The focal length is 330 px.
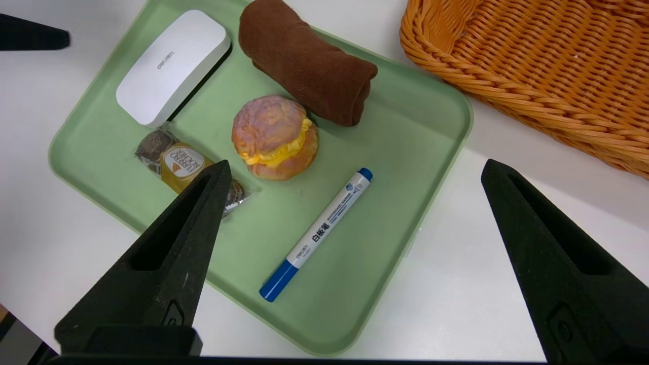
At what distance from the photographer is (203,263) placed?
93 mm

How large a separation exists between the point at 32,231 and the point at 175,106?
20.8cm

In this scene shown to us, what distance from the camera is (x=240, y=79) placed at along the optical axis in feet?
1.147

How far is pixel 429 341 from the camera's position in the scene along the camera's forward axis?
10.82 inches

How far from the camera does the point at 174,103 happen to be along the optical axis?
0.335 m

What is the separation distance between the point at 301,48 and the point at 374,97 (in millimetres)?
89

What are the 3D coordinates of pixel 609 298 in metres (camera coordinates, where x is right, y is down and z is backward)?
(0.057, 0.023, -0.066)

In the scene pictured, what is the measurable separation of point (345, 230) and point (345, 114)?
10.4cm

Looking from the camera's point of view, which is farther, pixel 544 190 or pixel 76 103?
pixel 76 103

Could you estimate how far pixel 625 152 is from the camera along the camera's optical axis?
0.206 meters

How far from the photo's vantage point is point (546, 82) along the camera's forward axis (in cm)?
29.1

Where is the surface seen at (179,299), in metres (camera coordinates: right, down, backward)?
(-0.035, 0.027, -0.077)

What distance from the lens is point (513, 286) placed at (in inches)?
10.81

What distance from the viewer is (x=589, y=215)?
0.278m

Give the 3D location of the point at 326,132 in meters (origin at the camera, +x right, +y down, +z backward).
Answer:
(-0.001, -0.052, -0.324)

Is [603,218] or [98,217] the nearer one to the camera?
[603,218]

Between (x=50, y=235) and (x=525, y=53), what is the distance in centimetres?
50.9

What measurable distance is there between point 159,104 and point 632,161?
414 mm

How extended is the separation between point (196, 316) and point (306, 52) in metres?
0.258

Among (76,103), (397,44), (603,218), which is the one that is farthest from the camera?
(76,103)

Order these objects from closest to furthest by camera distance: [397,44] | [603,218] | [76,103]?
[603,218] → [397,44] → [76,103]

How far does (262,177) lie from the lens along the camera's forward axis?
30.4 cm

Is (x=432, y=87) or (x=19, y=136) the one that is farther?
(x=19, y=136)
